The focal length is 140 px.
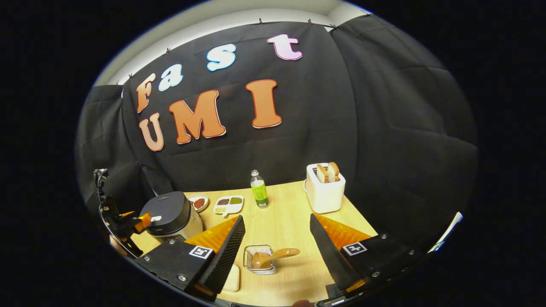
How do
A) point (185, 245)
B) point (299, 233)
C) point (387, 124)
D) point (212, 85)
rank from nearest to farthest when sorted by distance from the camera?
1. point (185, 245)
2. point (299, 233)
3. point (387, 124)
4. point (212, 85)

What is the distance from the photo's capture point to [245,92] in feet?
2.160

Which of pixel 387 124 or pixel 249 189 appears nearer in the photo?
pixel 387 124

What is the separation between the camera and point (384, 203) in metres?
0.559

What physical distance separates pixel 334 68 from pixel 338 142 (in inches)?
21.12

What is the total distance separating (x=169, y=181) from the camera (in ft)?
2.859

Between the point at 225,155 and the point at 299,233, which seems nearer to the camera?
the point at 299,233

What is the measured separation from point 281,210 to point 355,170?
0.604 metres

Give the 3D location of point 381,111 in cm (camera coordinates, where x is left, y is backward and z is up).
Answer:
(-56.7, -51.7, 26.9)

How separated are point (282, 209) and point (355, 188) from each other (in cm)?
59.1

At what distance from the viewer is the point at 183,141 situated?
73.9 centimetres

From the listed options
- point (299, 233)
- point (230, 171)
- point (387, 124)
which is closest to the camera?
point (299, 233)

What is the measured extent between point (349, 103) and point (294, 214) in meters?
0.759

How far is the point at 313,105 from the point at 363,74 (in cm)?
41.2

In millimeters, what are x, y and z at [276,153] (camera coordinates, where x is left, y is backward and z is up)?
(-13, -782, 24)

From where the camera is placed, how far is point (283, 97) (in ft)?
2.212

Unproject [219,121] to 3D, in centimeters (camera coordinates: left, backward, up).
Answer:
(30.7, -70.7, 22.8)

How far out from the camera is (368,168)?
27.28 inches

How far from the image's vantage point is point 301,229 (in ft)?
1.366

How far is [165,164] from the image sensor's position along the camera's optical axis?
800mm

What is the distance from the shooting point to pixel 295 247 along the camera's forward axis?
1.095 ft

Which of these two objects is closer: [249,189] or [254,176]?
[254,176]

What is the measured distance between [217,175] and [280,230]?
0.581 meters
